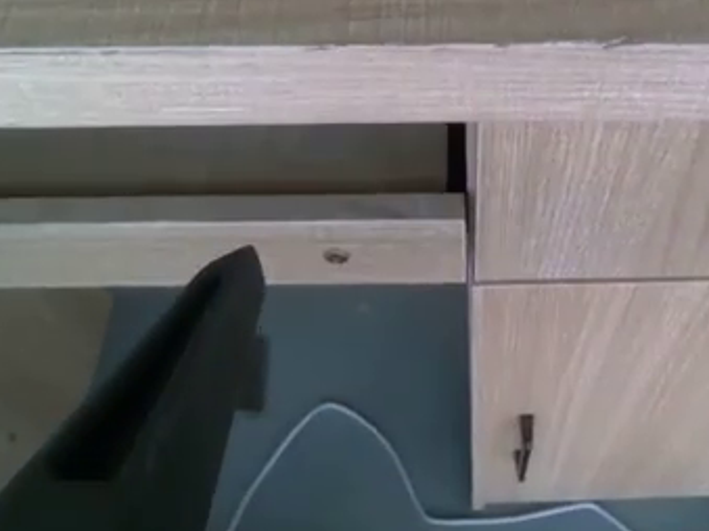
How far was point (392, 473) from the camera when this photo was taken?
841mm

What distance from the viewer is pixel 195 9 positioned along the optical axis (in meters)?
0.206

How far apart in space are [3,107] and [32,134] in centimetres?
3.3

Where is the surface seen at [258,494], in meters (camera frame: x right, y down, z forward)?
(-0.114, 0.280, 0.850)

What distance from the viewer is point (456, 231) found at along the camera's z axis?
0.314 m

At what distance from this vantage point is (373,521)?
32.04 inches

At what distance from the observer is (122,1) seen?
209 mm

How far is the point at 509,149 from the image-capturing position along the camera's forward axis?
269 mm

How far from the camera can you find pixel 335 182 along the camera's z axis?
0.960 ft

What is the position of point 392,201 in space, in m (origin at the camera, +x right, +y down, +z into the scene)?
(0.017, -0.028, 0.298)

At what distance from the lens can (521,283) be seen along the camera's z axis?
0.363 meters

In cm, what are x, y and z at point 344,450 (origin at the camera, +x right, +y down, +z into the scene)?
(-1.1, 23.3, 86.4)

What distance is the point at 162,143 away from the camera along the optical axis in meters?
0.273
